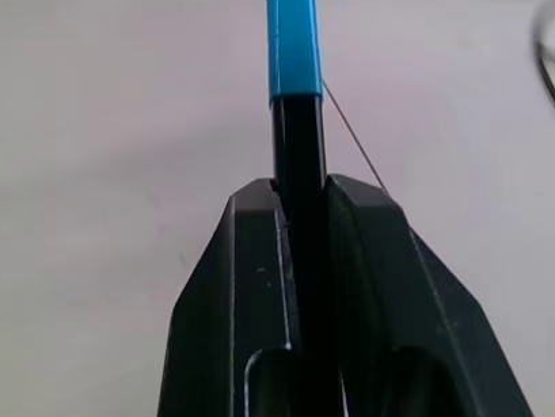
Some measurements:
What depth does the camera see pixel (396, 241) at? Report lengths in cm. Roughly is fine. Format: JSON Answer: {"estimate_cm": 7}
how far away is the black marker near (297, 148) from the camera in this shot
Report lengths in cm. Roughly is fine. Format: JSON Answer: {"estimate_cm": 9}
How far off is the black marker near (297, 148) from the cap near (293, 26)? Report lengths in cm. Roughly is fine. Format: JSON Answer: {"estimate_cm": 3}
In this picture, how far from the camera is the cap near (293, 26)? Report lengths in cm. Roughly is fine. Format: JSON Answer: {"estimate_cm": 10}
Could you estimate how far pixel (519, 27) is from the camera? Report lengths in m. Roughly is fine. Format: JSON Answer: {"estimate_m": 0.37}
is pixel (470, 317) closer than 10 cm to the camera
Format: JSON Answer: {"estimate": true}
